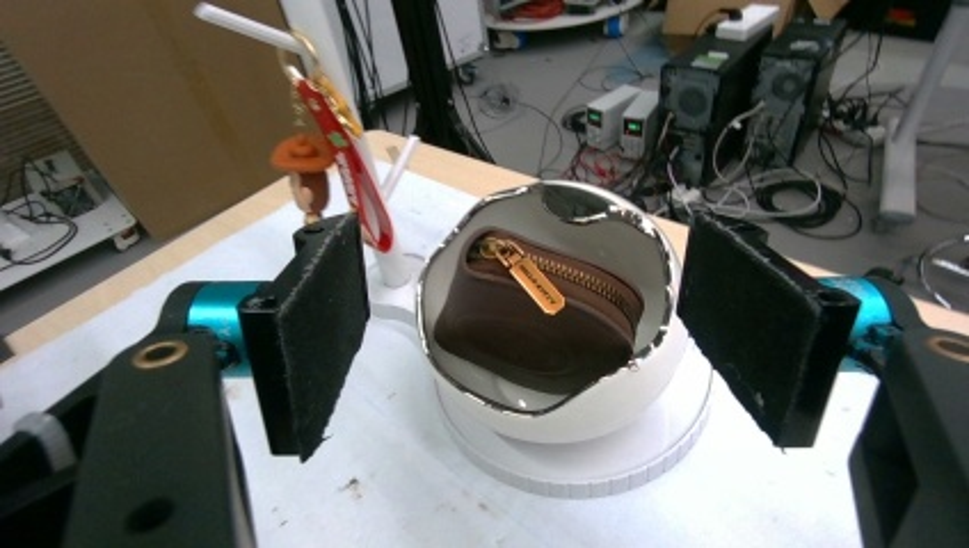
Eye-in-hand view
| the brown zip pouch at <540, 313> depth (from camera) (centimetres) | 19 |
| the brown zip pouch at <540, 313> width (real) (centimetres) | 8 |
